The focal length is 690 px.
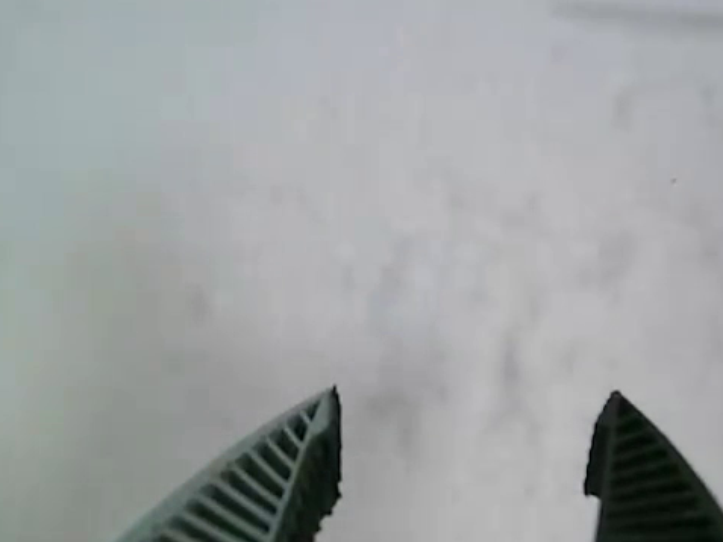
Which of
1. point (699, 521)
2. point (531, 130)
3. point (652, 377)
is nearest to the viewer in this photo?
point (699, 521)

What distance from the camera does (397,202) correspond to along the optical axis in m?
0.18

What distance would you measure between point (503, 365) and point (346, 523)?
0.174ft

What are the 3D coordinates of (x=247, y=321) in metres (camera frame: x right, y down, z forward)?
(-0.030, 0.013, 0.181)

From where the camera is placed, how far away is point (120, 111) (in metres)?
0.21

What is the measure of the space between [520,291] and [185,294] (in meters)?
0.09

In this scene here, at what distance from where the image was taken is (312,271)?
18.3cm

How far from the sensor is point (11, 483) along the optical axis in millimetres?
177

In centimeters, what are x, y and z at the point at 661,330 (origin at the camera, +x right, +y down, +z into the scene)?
(7.2, 1.4, 16.5)

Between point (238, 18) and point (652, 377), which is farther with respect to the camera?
point (238, 18)

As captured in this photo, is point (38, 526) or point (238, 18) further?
point (238, 18)

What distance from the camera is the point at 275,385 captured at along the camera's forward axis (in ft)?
0.57

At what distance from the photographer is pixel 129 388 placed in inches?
7.10

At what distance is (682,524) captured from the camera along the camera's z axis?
10.0 centimetres

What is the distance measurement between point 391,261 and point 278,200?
0.120 ft

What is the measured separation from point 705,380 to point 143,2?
0.632 feet

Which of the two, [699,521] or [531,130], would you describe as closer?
[699,521]

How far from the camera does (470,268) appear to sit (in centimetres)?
17.6

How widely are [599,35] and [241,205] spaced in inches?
4.27

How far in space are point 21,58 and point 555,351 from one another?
0.18 metres

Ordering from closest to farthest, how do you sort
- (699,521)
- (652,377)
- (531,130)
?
(699,521), (652,377), (531,130)

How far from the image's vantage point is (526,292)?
17.2 cm

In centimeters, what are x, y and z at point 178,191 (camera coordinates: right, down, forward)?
(-5.2, -2.3, 19.6)
